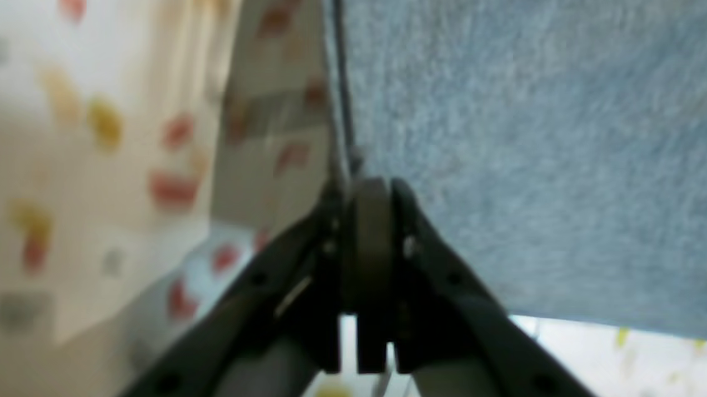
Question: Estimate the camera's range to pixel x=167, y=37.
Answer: 139 mm.

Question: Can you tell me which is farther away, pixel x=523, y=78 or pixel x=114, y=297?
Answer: Pixel x=523, y=78.

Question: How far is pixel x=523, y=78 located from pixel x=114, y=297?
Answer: 150 mm.

